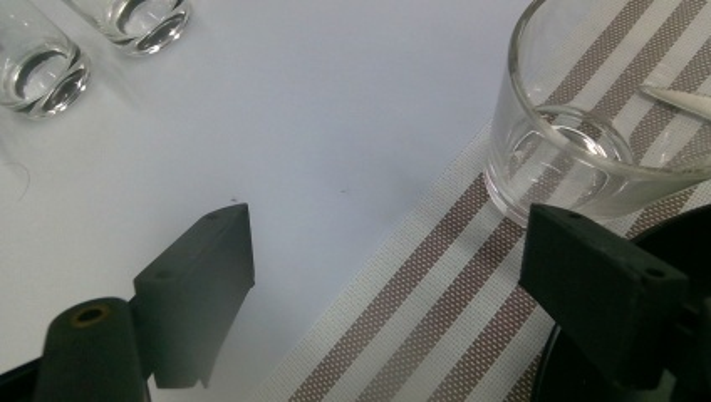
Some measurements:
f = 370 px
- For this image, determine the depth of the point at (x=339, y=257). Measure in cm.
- Depth: 18.6 centimetres.
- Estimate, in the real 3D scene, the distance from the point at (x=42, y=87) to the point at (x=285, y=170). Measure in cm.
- Roughly 20.3 centimetres in a straight line.
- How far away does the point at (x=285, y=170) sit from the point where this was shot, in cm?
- Its depth is about 20.9 centimetres.
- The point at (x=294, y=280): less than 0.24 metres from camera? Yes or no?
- yes
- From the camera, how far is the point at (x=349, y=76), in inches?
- Around 8.8 inches.
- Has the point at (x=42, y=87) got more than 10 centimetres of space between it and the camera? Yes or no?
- yes
